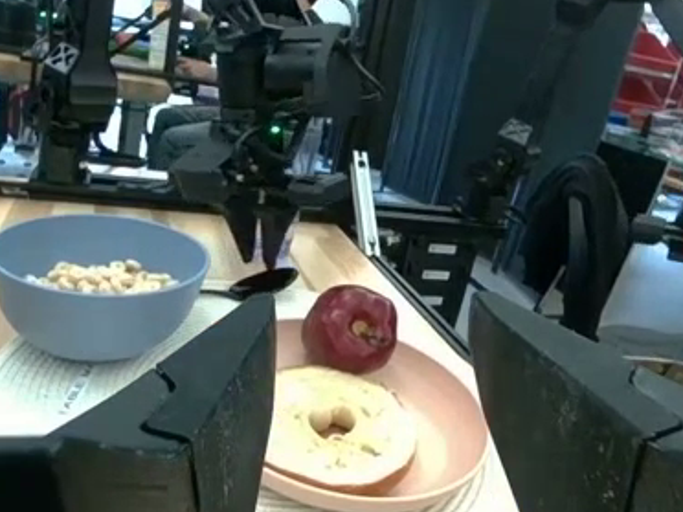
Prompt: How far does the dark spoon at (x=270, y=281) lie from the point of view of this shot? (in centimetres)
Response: approximately 59.4 centimetres

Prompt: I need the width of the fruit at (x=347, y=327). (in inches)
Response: approximately 2.5 inches

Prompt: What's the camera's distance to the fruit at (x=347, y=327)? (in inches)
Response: approximately 16.2 inches

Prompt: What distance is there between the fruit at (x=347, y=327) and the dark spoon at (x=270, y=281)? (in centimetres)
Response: approximately 19.4 centimetres

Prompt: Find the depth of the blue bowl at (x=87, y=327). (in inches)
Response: approximately 14.8 inches

